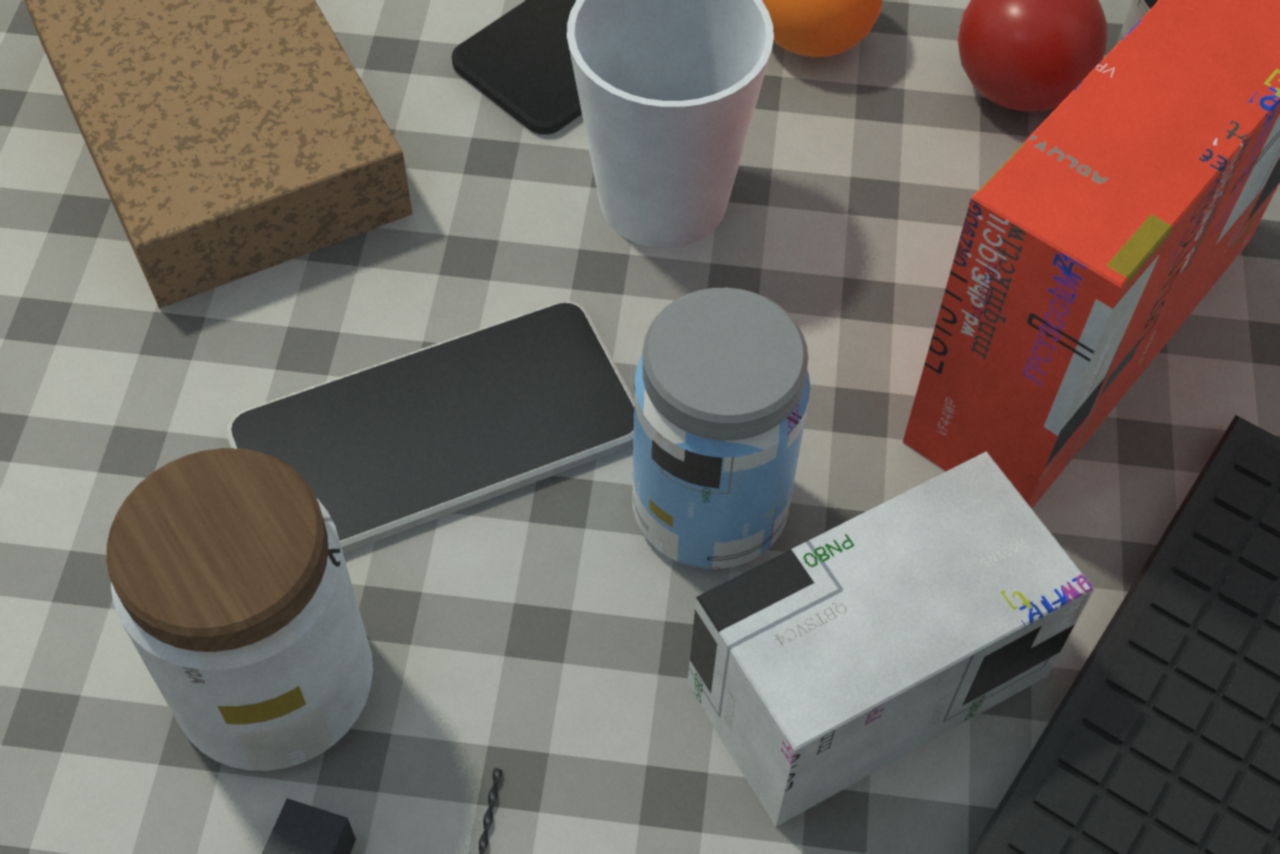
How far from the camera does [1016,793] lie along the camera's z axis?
1.923 feet

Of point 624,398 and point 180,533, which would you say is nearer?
point 180,533

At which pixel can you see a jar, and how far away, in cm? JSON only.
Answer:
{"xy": [718, 426], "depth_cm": 56.0}

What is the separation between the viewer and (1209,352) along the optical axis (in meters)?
0.709

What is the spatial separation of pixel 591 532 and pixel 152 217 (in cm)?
22.5

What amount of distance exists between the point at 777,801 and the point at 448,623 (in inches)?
5.73

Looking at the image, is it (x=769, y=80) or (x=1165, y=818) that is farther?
(x=769, y=80)

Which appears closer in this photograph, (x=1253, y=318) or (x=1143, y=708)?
(x=1143, y=708)

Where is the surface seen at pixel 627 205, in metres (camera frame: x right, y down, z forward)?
(-0.005, -0.095, 0.712)

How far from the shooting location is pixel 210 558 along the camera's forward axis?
520 millimetres

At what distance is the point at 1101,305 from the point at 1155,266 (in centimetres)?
3.4

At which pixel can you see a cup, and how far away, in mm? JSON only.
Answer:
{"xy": [667, 144], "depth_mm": 664}

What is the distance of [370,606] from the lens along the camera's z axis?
25.09 inches

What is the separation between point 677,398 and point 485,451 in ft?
0.430

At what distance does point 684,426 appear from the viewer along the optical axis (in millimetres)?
567

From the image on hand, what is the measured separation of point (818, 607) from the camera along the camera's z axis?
55.8cm

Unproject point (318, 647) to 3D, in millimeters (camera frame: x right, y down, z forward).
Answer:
(-106, 72, 543)

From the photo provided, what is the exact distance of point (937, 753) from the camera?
60.9 centimetres

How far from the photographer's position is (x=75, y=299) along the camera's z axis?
0.715 metres
